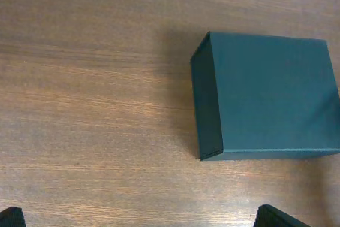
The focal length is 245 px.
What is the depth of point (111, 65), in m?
0.411
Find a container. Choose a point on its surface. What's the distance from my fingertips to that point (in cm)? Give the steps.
Where the fingertips would meet: pixel (139, 219), depth ≈ 9.5 cm
Container: pixel (273, 95), depth ≈ 34.9 cm
Ahead = object depth − fingertip depth = 34.9 − 9.5 = 25.4 cm
Right of the fingertips ≈ 18.9 cm
Down from the fingertips ≈ -8.7 cm
Total distance = √(ahead² + right² + down²) = √(25.4² + 18.9² + (-8.7)²) = 32.8 cm
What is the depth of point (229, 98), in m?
0.336
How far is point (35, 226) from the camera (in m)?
0.338
